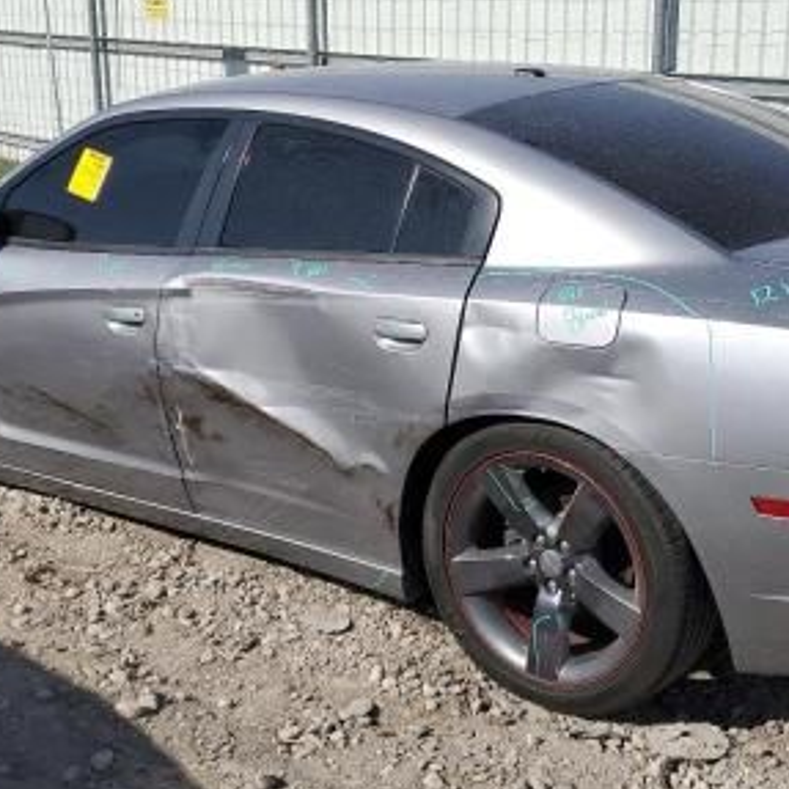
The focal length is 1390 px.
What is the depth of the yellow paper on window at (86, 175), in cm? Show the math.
Edges: (100, 150), (78, 198)
Actual size: about 16.7 cm
Apparent size = sqrt((100 - 78)^2 + (198 - 150)^2) = 53 px
Depth = focal length * actual size / apparent size = 1390 * 16.7 / 53 = 438.0 cm
